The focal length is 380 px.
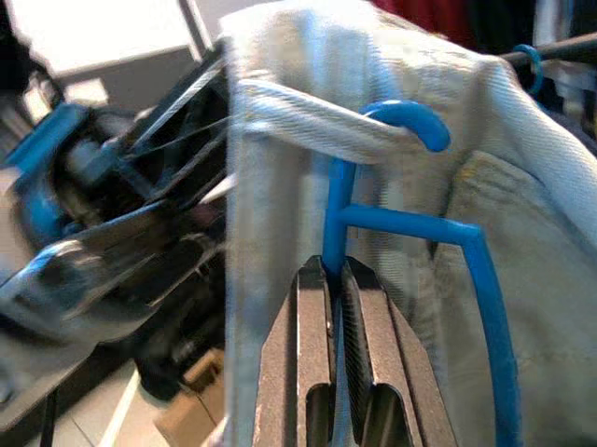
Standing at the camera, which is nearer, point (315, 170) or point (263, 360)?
point (263, 360)

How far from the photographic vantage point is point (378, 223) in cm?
9.3

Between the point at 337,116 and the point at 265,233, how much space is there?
0.124ft

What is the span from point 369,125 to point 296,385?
57 mm

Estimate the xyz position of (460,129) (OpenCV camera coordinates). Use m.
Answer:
(0.048, -0.027, 0.111)

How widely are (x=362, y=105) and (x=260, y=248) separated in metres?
0.048

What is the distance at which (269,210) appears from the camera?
103 millimetres

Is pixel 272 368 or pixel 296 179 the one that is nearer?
pixel 272 368

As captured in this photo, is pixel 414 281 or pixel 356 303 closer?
pixel 356 303

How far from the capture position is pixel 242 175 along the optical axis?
3.88 inches

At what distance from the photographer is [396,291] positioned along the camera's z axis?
113mm

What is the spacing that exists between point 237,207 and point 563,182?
86 mm

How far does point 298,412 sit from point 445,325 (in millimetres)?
85

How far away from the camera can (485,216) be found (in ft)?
0.403

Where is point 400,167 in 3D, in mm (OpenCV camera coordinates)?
(29, -15, 107)

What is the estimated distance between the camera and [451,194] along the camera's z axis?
0.122 metres

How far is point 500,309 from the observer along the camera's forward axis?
3.59 inches

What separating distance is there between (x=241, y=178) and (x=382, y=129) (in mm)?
38

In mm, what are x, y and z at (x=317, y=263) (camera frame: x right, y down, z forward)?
(5, 11, 94)

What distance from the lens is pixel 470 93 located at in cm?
10.7

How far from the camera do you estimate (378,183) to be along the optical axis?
0.107m
